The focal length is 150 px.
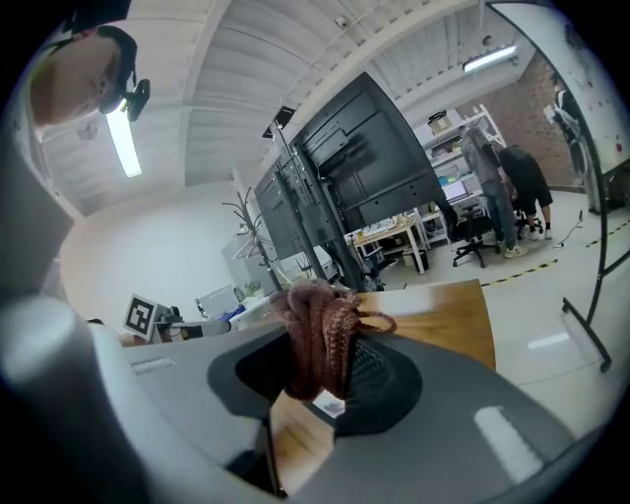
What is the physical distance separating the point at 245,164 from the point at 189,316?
8.724ft

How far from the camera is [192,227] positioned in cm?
178.0

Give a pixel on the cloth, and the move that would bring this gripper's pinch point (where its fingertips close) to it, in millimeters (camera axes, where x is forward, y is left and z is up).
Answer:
(321,325), offset (-15, -9, 4)

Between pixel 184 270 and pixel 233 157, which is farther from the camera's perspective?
pixel 233 157

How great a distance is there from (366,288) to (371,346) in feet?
2.132

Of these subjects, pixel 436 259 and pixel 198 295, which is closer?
pixel 198 295

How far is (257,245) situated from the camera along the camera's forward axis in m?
1.203

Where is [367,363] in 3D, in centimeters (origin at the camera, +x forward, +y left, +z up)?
(7.1, -2.8, -6.5)

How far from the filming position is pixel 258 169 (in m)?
2.594

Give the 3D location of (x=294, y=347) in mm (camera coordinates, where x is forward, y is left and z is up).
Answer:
(87, 15, -64)

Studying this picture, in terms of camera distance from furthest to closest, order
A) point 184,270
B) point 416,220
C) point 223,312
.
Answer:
point 416,220 → point 184,270 → point 223,312

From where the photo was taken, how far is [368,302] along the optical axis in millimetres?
535

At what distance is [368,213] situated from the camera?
0.626 m

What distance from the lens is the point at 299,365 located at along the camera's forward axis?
85 mm

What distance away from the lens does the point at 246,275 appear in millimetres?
1653

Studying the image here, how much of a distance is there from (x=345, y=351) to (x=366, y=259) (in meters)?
1.585

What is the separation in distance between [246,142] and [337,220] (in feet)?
7.500

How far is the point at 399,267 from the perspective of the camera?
238.3cm
